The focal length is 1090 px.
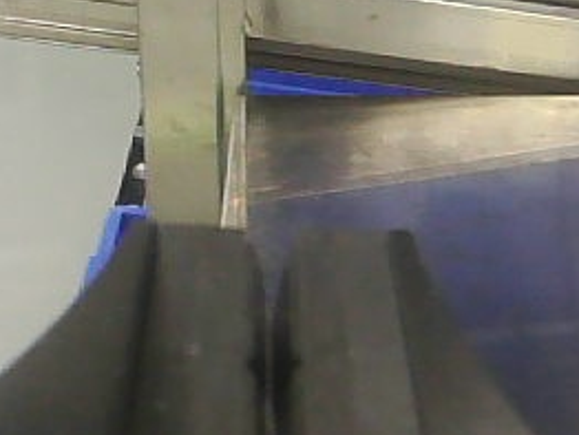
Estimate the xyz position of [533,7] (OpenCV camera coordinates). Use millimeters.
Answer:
(152, -130, 679)

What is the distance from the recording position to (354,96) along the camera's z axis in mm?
650

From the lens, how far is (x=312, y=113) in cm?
62.0

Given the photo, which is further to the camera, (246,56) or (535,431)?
(246,56)

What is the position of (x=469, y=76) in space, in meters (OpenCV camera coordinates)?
(0.113, -0.088, 0.686)

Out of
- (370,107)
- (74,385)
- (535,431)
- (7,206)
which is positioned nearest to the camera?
(74,385)

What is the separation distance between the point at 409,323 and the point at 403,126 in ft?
1.675

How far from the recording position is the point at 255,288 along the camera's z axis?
106 millimetres

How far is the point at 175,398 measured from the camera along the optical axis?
90 mm

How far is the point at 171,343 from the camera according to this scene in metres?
0.096

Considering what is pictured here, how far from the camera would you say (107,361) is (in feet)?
0.297

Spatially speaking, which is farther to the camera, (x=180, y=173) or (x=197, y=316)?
(x=180, y=173)

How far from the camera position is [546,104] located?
64.2cm

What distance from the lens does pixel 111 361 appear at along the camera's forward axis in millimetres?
91

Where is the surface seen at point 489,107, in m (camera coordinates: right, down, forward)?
(0.115, -0.064, 0.636)

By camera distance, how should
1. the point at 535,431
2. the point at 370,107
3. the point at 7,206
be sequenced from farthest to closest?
the point at 7,206 → the point at 370,107 → the point at 535,431

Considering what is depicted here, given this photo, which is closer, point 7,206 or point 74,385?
point 74,385

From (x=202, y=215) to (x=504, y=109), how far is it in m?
0.199

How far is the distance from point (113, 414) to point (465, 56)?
610mm

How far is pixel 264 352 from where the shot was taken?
0.321 feet

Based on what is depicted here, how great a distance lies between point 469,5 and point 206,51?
0.163m

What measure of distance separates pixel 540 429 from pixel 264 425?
283mm

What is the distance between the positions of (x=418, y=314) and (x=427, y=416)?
0.015 metres
